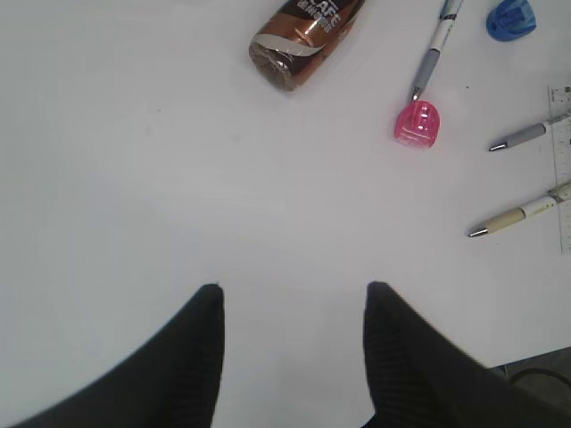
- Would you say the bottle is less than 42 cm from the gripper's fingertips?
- yep
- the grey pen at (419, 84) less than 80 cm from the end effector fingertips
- yep
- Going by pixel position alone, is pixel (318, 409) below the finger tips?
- Yep.
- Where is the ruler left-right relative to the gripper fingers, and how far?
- Roughly 26.0 cm right for the ruler.
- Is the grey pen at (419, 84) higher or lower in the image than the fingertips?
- In the image, the grey pen at (419, 84) appears higher than the fingertips.
